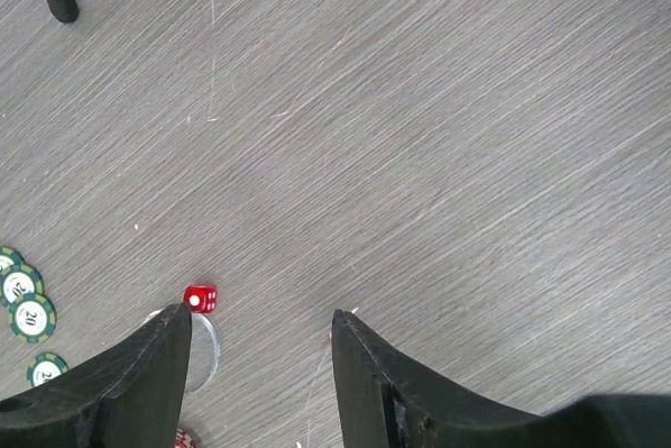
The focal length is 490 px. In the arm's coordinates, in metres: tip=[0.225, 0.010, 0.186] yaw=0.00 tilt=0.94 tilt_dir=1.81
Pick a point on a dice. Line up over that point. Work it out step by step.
Dice: at (200, 293)
Where the gripper would land: (345, 298)
Offset right in the picture ≈ -0.095 m
Offset up in the picture ≈ 0.002 m
Picture right, in the arm's axes = (cos(yaw), sin(yaw)) = (cos(0.00), sin(0.00)) = (1.000, 0.000)
Picture up, in the arm's axes = (-sin(yaw), cos(yaw)) = (0.000, 1.000)
Move = offset right × picture right + offset up × picture up = -0.095 × (1.000, 0.000) + 0.002 × (0.000, 1.000) = (-0.095, 0.002) m
New position = tip + move = (0.225, 0.010) + (-0.095, 0.002) = (0.130, 0.012) m
Length of the move = √((-0.095)² + 0.002²) = 0.095 m
Lined up before moving (within 0.02 m)? 0.095 ≥ 0.02, so no
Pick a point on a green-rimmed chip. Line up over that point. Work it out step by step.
Green-rimmed chip: at (31, 312)
Where the gripper would land: (345, 298)
Offset right in the picture ≈ -0.242 m
Offset up in the picture ≈ -0.016 m
Picture right, in the arm's axes = (cos(yaw), sin(yaw)) = (cos(0.00), sin(0.00)) = (1.000, 0.000)
Picture up, in the arm's axes = (-sin(yaw), cos(yaw)) = (0.000, 1.000)
Move = offset right × picture right + offset up × picture up = -0.242 × (1.000, 0.000) + (-0.016) × (0.000, 1.000) = (-0.242, -0.016) m
New position = tip + move = (0.225, 0.010) + (-0.242, -0.016) = (-0.017, -0.006) m
Length of the move = √((-0.242)² + (-0.016)²) = 0.243 m
Lined up before moving (within 0.02 m)? 0.243 ≥ 0.02, so no
